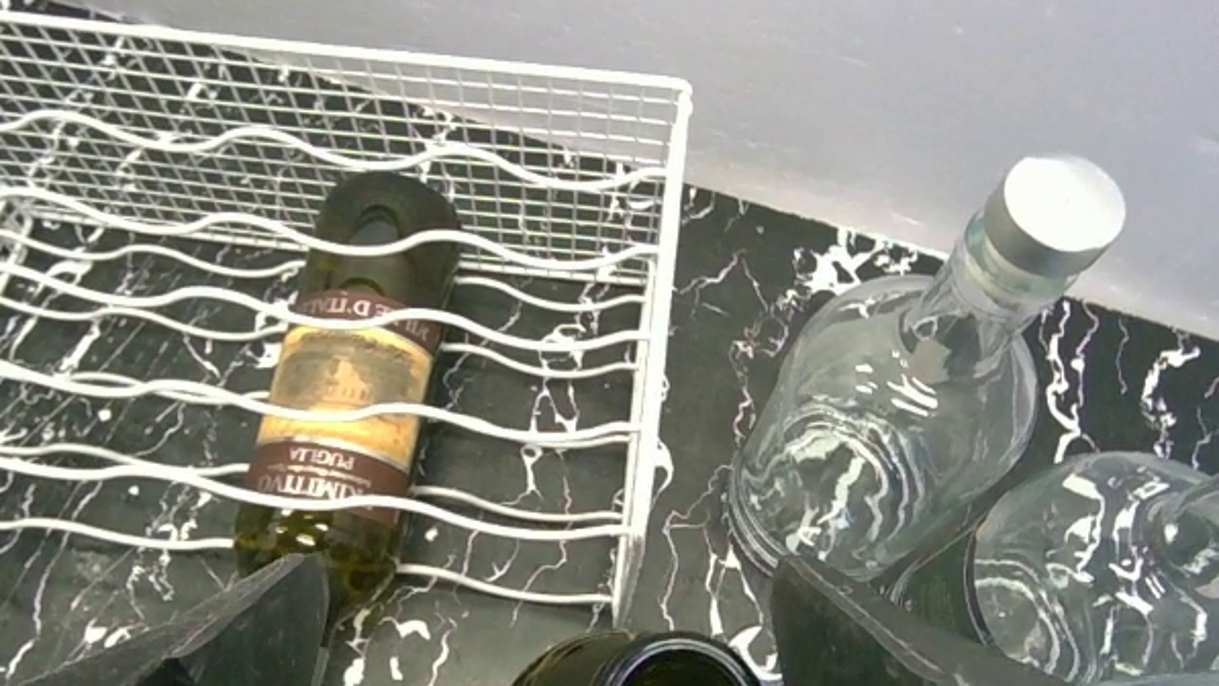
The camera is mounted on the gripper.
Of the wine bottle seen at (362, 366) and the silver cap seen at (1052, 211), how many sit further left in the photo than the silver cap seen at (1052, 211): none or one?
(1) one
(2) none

(1) one

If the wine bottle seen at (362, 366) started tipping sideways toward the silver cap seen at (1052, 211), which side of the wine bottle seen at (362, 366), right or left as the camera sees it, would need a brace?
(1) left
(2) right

(2) right

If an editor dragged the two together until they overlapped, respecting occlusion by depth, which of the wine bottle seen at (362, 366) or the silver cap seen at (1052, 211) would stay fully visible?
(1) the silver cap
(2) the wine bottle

(1) the silver cap

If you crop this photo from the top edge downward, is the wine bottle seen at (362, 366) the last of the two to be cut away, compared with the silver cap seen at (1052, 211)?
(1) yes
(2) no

(1) yes

